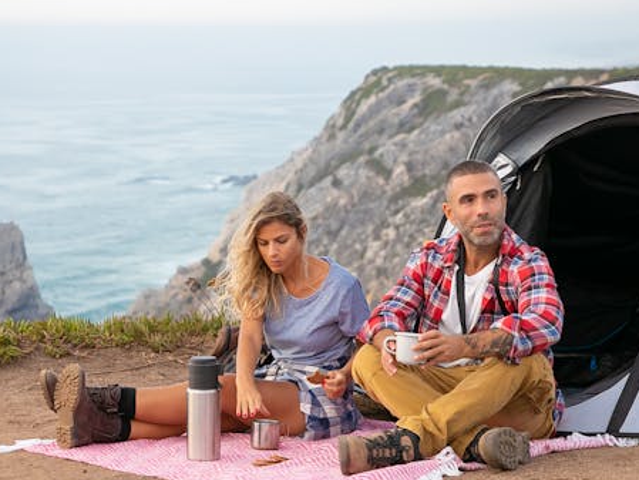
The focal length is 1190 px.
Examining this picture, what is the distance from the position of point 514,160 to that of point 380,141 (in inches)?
1244

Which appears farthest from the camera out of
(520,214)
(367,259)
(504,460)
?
(367,259)

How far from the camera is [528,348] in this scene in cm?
531

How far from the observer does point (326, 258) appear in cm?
631

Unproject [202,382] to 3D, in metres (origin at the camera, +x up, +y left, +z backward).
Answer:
(-0.68, 0.55, -5.62)

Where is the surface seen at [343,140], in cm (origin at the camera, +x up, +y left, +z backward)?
(342, -83, -4097)

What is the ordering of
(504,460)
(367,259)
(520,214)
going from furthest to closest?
(367,259)
(520,214)
(504,460)

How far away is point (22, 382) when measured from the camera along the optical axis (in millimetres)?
7722

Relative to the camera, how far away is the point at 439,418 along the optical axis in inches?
206

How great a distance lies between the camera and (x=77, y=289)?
145 feet

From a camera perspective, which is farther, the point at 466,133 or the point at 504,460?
the point at 466,133

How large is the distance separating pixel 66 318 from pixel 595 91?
14.2 feet

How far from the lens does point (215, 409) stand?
564 centimetres

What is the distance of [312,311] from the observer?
5.98 m

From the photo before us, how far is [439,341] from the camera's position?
5.19 m

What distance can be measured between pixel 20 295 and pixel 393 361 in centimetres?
3179

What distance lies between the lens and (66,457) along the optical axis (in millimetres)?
5700

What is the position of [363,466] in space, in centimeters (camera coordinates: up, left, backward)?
(-98, -19, -511)

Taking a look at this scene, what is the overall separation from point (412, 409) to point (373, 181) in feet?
102

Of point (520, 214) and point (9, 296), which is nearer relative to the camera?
point (520, 214)

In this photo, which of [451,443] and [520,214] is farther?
[520,214]

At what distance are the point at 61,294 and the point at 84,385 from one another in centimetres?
3919

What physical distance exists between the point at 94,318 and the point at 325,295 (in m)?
3.52
